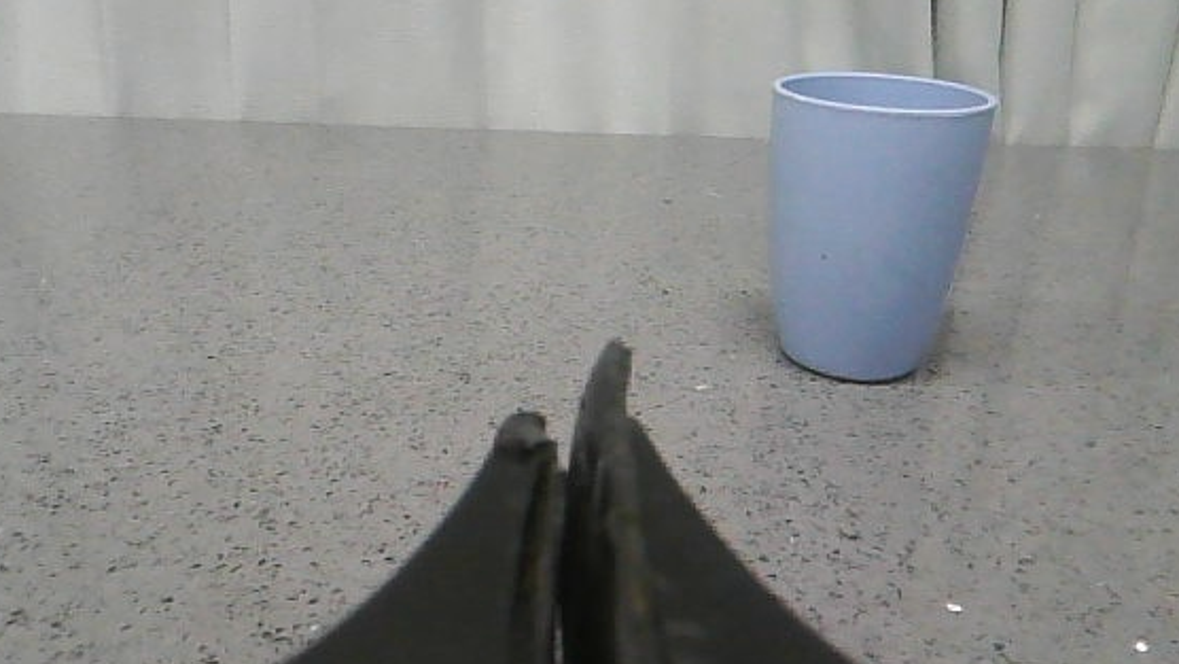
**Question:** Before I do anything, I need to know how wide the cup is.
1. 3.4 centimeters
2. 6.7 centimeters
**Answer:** 2

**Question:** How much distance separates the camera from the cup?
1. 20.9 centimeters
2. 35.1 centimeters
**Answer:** 2

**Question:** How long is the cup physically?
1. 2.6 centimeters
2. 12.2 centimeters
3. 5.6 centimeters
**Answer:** 2

